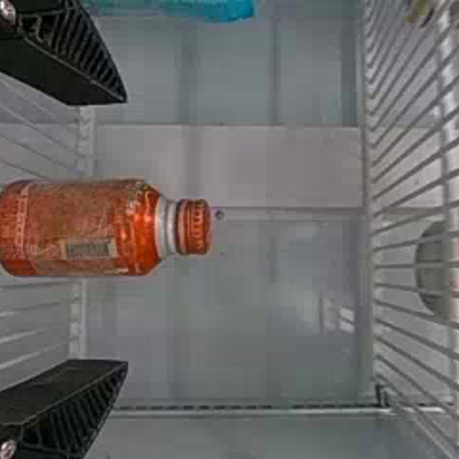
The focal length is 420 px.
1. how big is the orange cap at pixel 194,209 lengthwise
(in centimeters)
3.3 centimeters
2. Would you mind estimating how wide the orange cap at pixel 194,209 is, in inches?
0.7 inches
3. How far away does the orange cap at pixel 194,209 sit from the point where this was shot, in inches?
10.4 inches
